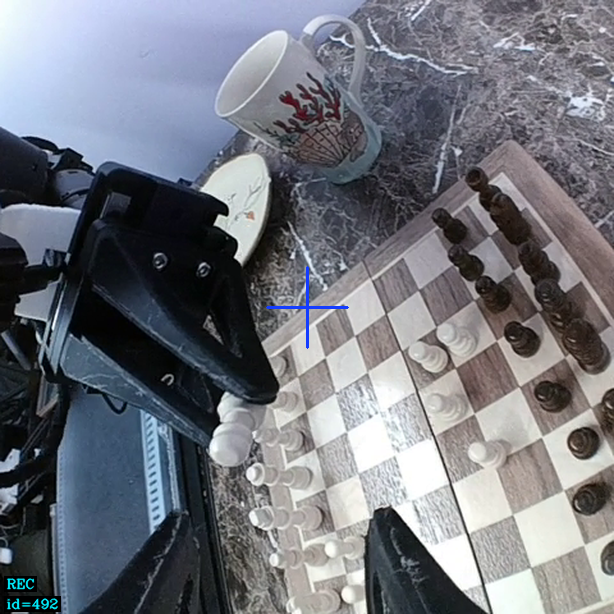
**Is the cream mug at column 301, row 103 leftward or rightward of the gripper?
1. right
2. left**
1

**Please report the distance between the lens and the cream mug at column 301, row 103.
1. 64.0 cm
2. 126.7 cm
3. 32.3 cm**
3

